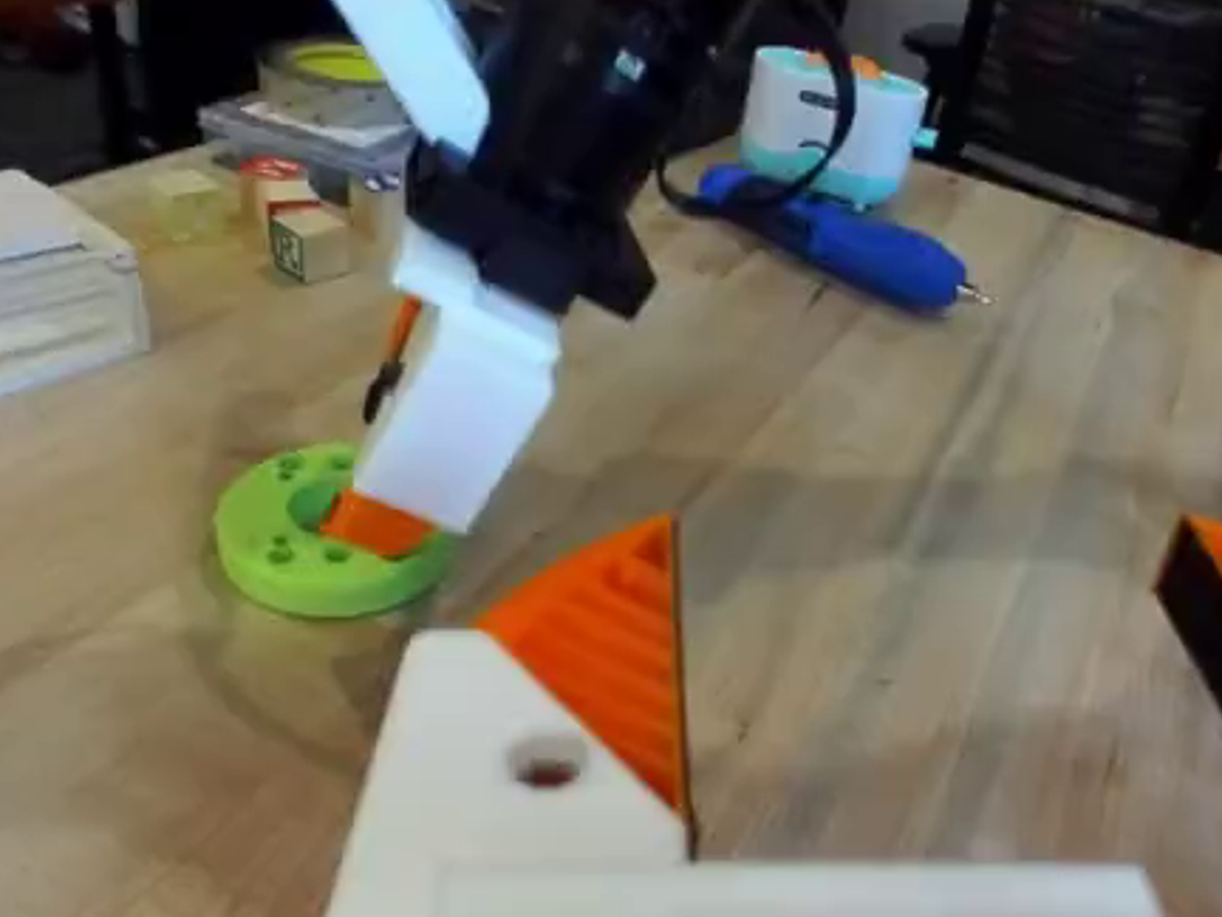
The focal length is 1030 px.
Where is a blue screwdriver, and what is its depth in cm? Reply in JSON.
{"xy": [878, 256], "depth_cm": 66.4}
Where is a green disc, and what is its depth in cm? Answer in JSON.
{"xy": [306, 573], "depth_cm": 37.0}
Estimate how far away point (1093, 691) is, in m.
0.41
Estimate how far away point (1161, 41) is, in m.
1.56
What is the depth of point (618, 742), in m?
0.14
